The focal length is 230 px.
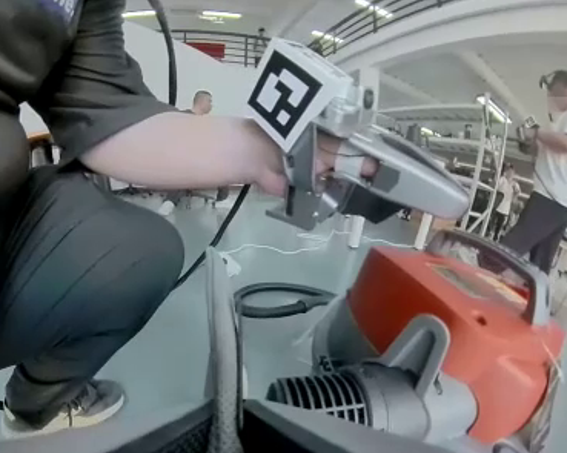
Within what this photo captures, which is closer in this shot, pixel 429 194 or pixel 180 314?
pixel 429 194

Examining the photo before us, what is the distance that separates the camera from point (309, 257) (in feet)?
4.485

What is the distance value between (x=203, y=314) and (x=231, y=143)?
650 millimetres

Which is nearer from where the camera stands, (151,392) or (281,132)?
(281,132)

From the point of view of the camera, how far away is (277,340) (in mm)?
650

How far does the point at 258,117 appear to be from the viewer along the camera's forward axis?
21.7 centimetres

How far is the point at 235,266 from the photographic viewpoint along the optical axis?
42.73 inches

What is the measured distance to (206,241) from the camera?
4.633ft

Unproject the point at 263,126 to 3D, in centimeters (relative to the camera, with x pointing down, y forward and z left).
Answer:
(-9.3, 21.7, 1.6)

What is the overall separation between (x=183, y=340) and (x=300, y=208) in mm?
576

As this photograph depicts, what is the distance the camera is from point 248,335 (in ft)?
2.112

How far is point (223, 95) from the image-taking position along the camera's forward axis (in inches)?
151.81

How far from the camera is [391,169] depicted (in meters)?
0.186

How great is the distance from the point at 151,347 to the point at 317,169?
64.1cm

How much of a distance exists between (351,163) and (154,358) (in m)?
0.644

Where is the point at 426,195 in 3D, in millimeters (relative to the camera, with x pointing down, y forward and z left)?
(-29, 187, -116)

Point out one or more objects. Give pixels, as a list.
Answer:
- inlet (334, 398)

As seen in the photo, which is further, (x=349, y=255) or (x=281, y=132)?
(x=349, y=255)
